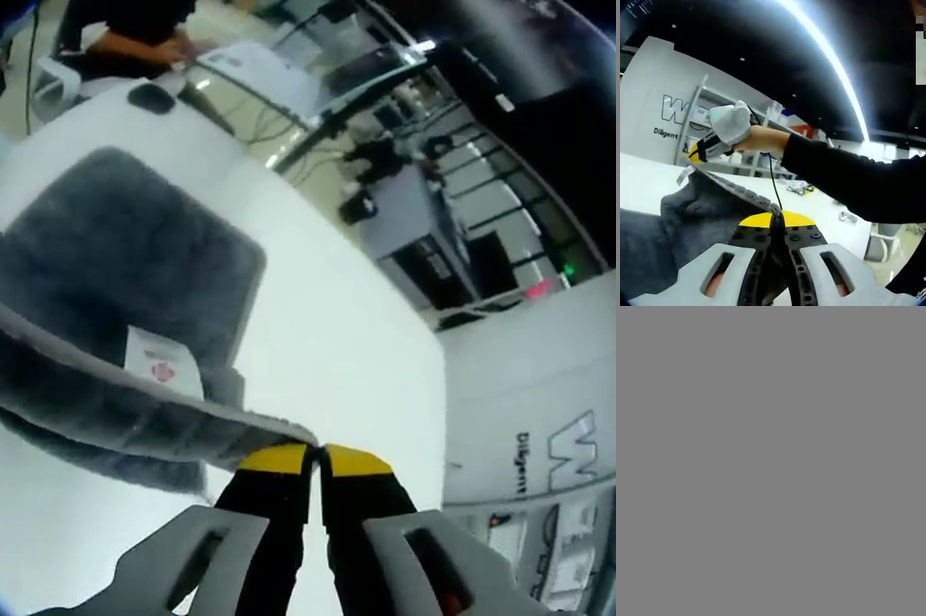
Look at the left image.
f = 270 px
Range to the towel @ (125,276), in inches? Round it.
10
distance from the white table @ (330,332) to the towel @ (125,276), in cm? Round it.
33
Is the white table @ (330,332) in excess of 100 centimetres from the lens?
no
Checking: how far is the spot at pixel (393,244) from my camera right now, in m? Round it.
2.19
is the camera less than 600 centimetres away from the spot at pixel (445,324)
yes
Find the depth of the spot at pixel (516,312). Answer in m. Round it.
2.20
